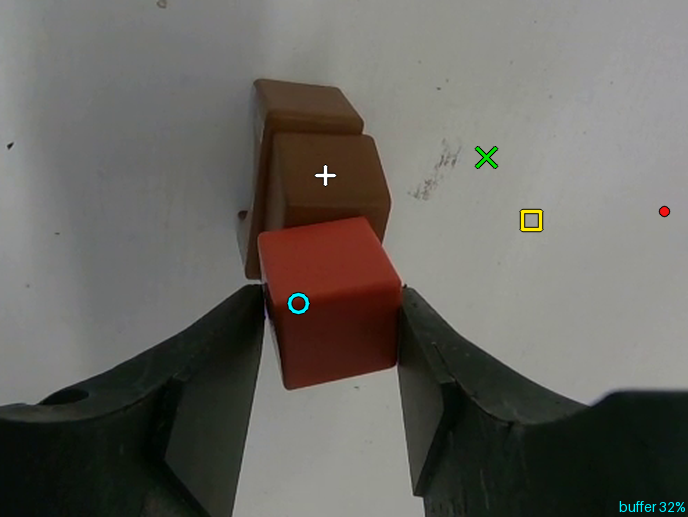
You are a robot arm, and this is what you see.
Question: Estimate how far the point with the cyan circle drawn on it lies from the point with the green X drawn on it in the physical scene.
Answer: Roughly 12.6 cm

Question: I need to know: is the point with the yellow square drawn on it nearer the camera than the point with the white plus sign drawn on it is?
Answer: Nope

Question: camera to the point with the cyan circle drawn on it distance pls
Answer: Roughly 12.0 cm

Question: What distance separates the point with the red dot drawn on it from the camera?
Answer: Roughly 26.4 cm

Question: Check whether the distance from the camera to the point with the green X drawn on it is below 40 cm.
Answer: Yep

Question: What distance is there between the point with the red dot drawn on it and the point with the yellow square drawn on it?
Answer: Roughly 7.8 cm

